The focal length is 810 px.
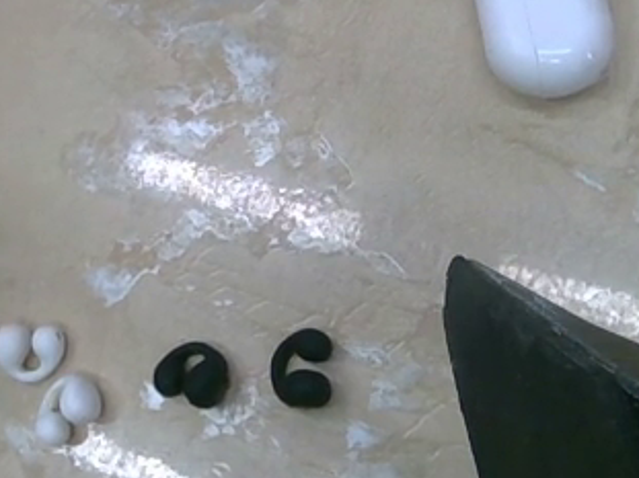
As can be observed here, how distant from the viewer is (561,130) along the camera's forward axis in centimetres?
27.7

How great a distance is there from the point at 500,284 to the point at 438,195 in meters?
0.15

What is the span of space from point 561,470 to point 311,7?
0.24 metres

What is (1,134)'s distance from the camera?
341mm

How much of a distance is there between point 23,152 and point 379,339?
0.17m

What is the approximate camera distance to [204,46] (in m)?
0.32

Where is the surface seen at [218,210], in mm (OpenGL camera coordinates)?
(-38, 11, -304)

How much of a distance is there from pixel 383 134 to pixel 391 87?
0.02 metres

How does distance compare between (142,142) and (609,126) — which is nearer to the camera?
(609,126)

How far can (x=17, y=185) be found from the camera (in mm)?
332

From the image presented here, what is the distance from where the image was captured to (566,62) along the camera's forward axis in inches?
10.28

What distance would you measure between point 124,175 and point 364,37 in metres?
0.11

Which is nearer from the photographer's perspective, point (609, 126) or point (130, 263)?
point (609, 126)

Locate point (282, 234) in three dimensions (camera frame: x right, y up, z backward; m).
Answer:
(-0.014, 0.002, -0.296)

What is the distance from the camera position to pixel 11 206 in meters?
0.33

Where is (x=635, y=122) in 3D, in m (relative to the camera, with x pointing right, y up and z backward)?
(0.101, 0.038, -0.271)

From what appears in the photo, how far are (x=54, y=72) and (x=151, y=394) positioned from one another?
14.7 centimetres

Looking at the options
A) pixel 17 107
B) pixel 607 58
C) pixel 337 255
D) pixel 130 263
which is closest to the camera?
pixel 607 58

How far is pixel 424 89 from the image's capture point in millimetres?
293

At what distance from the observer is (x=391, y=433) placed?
10.68 inches

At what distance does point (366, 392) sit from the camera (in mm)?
276

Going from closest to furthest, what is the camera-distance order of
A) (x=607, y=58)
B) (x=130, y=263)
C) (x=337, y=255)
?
(x=607, y=58), (x=337, y=255), (x=130, y=263)

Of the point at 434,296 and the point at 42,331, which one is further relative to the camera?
the point at 42,331
